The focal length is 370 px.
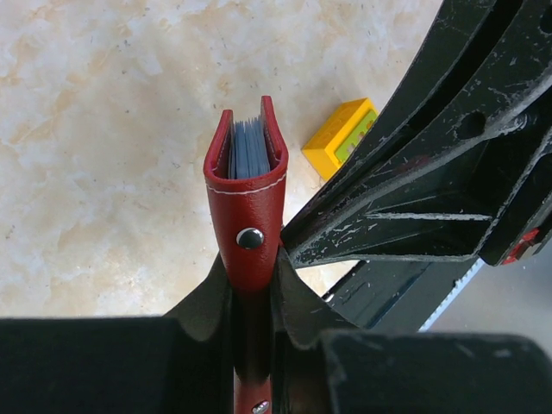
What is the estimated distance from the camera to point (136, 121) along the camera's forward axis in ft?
0.83

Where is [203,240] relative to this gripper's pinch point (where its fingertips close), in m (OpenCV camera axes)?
(-0.049, 0.006, 0.139)

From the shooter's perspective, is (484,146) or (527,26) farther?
(484,146)

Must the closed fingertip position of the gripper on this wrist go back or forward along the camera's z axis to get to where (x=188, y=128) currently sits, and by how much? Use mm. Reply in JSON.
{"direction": "forward", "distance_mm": 123}

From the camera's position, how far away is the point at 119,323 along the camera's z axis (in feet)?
0.11

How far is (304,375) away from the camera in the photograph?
0.05m

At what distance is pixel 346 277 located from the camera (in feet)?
1.21

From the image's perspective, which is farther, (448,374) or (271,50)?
(271,50)

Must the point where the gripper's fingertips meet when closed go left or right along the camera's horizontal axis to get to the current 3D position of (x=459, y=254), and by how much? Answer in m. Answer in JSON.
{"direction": "right", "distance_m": 0.084}

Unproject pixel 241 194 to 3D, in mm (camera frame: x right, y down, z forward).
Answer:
(-8, -3, 88)

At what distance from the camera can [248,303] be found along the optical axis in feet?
0.35

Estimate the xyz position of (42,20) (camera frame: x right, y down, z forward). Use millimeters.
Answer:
(-143, -114, 218)

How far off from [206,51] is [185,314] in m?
0.24

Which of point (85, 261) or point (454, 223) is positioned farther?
point (85, 261)

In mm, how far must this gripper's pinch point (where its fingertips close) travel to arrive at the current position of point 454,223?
84

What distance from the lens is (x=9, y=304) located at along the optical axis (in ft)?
0.74

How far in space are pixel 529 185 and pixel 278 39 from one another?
229mm

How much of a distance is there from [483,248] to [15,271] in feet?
0.85

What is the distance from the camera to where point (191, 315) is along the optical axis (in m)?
0.08

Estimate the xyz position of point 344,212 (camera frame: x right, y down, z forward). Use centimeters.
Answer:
(2.4, 0.2, 13.6)

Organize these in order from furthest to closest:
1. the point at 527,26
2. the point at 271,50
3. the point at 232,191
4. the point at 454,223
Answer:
the point at 271,50 > the point at 454,223 > the point at 527,26 > the point at 232,191

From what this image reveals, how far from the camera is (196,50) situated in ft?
0.88

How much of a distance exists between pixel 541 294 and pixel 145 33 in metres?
0.62

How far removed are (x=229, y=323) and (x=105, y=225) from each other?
7.69 inches

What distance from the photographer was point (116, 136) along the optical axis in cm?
24.7

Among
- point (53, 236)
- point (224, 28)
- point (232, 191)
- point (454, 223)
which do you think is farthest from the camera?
point (224, 28)

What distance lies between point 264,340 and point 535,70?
110mm
